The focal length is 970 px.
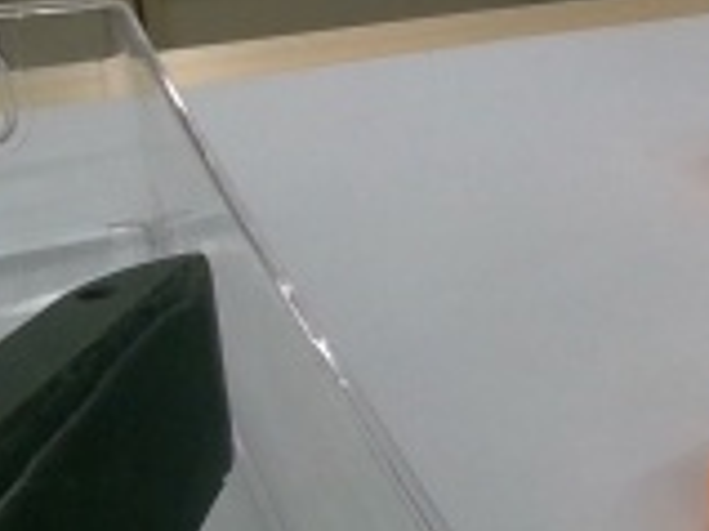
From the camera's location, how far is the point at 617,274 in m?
0.31

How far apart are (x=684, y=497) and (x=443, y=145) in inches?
7.85

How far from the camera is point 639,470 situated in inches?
9.29

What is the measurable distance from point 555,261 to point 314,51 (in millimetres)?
259

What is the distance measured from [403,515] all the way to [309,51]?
0.43 metres

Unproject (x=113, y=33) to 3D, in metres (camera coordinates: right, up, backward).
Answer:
(-0.067, 0.068, -0.302)

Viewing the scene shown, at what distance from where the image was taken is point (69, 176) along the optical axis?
32.7 centimetres

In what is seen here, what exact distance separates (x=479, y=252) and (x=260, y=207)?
0.08 meters

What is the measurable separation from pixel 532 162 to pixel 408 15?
1.39 metres

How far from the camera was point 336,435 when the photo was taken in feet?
0.51

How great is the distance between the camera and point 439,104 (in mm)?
423

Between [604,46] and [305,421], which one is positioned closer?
[305,421]

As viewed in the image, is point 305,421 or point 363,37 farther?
point 363,37

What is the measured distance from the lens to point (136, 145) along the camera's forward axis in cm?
32.2

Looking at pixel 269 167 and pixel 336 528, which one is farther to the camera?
pixel 269 167

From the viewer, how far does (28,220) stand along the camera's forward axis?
1.098ft

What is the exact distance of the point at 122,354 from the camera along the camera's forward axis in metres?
0.08

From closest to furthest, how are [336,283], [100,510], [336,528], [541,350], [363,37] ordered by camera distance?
1. [100,510]
2. [336,528]
3. [541,350]
4. [336,283]
5. [363,37]

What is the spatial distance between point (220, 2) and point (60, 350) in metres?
1.60

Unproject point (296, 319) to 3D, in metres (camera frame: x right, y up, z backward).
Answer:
(-0.008, -0.008, -0.161)

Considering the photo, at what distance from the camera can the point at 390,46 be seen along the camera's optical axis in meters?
0.54

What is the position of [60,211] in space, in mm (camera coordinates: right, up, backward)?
(-89, 17, -334)

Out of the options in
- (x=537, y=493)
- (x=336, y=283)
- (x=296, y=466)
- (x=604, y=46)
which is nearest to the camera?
(x=296, y=466)
